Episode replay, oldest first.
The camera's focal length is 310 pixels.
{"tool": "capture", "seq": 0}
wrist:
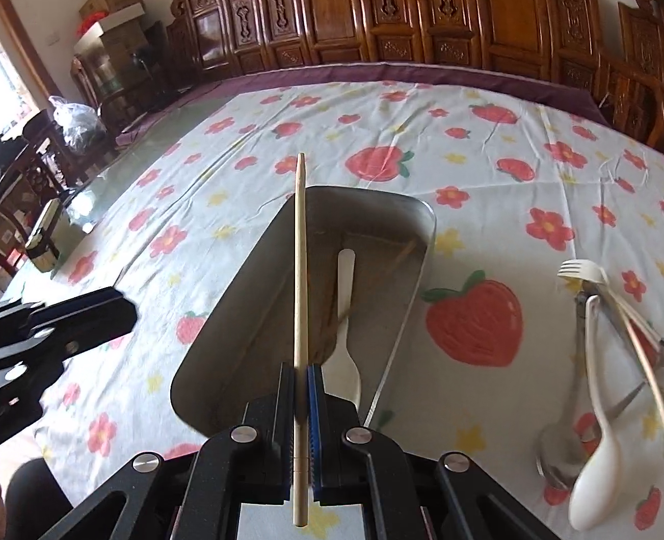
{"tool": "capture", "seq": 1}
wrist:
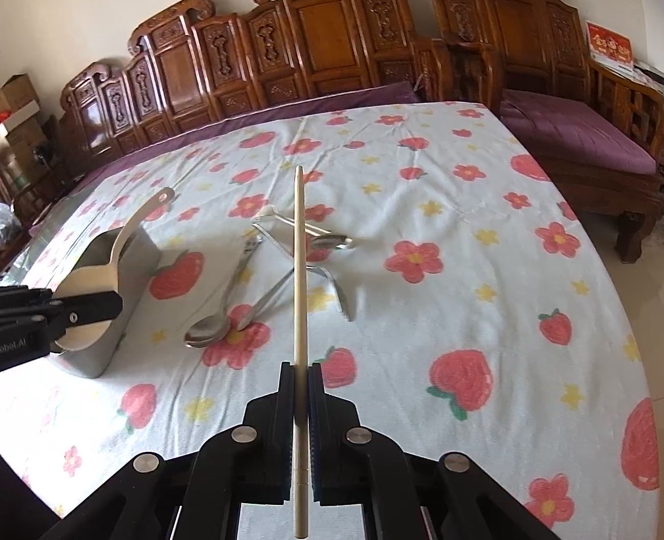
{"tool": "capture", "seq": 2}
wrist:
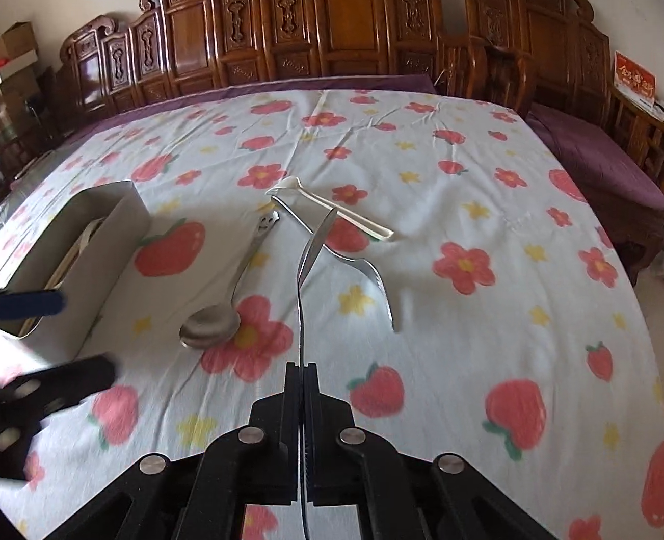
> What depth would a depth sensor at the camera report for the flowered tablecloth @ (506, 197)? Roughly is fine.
approx. 312 mm
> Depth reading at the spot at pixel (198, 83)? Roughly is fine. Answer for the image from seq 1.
approx. 1182 mm
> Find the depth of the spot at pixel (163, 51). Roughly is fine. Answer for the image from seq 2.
approx. 1053 mm
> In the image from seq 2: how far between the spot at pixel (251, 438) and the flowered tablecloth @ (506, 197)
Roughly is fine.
approx. 350 mm
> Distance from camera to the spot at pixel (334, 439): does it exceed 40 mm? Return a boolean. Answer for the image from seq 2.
true
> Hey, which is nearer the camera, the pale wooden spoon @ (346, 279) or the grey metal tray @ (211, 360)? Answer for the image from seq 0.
the grey metal tray
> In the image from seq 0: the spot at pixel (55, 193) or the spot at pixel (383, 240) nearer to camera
the spot at pixel (383, 240)
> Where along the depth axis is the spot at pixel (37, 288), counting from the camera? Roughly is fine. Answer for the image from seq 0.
approx. 385 mm
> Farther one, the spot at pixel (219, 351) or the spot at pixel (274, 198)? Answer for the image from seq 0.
the spot at pixel (274, 198)
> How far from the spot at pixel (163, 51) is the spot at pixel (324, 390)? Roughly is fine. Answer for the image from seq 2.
approx. 1606 mm
